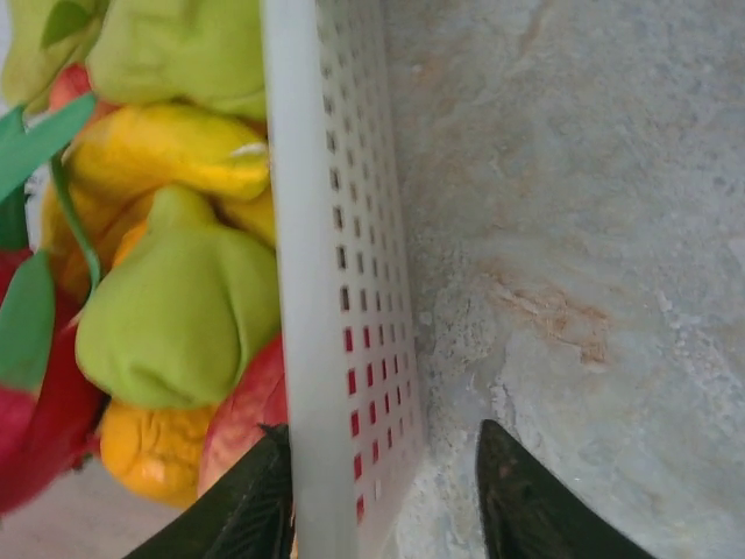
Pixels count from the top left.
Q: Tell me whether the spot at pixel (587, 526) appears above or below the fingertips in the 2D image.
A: below
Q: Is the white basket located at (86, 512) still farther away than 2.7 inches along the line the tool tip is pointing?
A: yes
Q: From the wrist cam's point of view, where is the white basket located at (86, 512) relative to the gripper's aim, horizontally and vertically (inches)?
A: 8.8 inches to the left; 9.2 inches down
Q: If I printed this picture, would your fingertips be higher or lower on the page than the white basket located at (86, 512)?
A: higher
